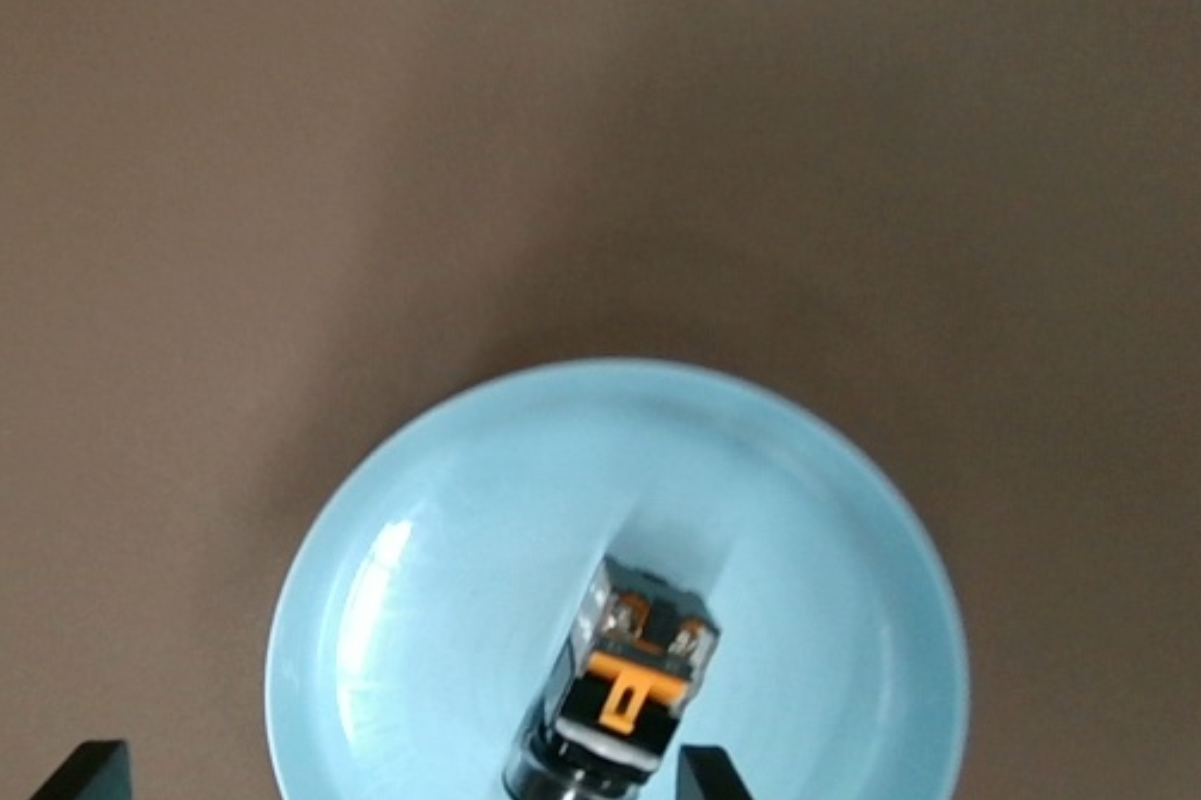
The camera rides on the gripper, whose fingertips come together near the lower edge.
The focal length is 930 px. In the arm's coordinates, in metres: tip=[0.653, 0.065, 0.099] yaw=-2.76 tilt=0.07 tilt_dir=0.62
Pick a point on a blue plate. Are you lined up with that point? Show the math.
Blue plate: at (442, 569)
Where the gripper would land: (451, 634)
Error right in the image ≈ -0.001 m
Error up in the image ≈ 0.019 m
Image right, in the arm's axes = (cos(yaw), sin(yaw)) = (cos(-2.76), sin(-2.76)) = (-0.928, -0.372)
Image up, in the arm's axes = (-sin(yaw), cos(yaw)) = (0.372, -0.928)
Move = error right × image right + error up × image up = -0.001 × (-0.928, -0.372) + 0.019 × (0.372, -0.928) = (0.008, -0.017) m
Target = tip + move = (0.653, 0.065) + (0.008, -0.017) = (0.661, 0.048) m
Distance to move = √(0.008² + (-0.017)²) = 0.019 m
Lined up (within 0.02 m)? 0.019 < 0.02, so yes
